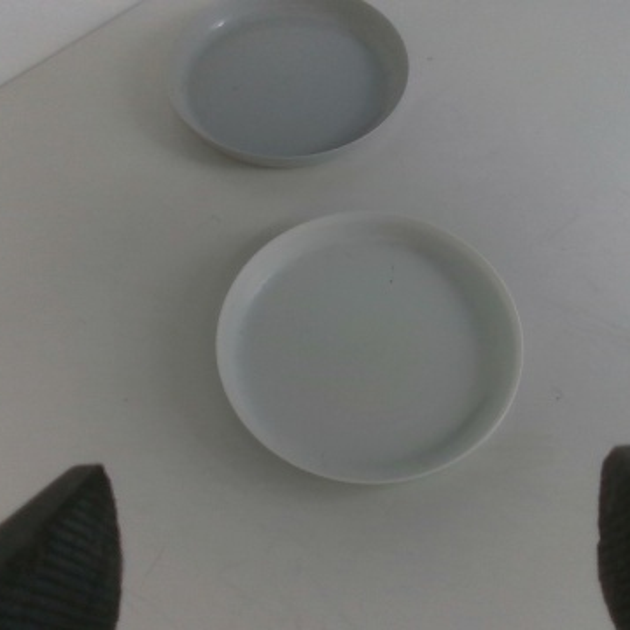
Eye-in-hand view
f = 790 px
Operator: Along the approach direction, how far must the gripper still advance to reach the white bowl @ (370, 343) (cm)?
Robot: 37
Operator: Before grasping the white bowl, should you move the gripper right? Answer yes or no.
Robot: Yes.
